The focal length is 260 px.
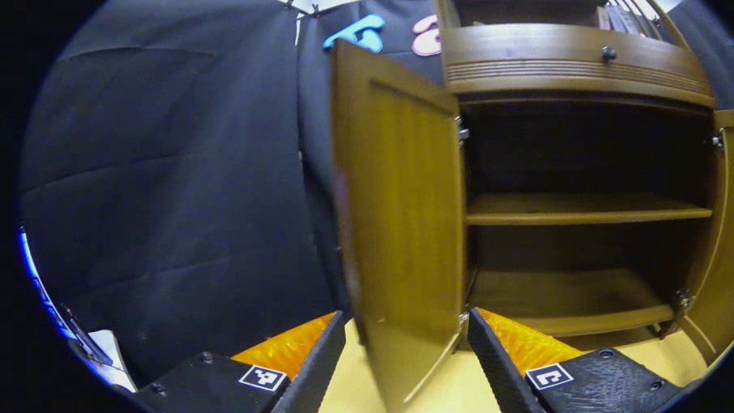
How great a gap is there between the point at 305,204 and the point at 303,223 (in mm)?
77

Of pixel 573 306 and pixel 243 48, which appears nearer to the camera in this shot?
pixel 573 306

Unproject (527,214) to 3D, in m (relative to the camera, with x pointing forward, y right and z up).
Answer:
(0.340, 0.242, -0.015)

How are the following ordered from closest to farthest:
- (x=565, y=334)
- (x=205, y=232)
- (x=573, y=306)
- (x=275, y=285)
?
(x=565, y=334)
(x=573, y=306)
(x=205, y=232)
(x=275, y=285)

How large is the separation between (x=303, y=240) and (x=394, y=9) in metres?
1.111

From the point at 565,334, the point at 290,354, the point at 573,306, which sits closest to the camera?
the point at 290,354

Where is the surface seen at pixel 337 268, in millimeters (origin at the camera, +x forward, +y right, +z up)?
(984, -121, -273)

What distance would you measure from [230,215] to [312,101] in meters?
0.536

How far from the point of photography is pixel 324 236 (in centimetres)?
96.4

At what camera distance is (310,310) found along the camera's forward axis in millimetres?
897

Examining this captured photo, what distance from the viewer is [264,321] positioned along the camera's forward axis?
762mm

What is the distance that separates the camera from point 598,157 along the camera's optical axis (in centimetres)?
49.4

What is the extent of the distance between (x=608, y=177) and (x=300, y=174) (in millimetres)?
987

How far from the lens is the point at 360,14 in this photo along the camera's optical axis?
32.13 inches

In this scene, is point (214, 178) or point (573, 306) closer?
point (573, 306)

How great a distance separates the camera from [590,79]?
0.758 feet

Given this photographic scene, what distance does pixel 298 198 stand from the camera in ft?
2.889

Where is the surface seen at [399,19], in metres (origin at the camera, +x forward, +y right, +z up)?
(0.781, 0.087, 0.855)

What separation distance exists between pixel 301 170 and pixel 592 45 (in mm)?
907

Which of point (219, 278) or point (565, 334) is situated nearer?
point (565, 334)

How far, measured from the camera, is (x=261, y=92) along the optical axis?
0.749 m

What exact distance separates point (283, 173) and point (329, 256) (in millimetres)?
388

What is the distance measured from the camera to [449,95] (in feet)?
1.103
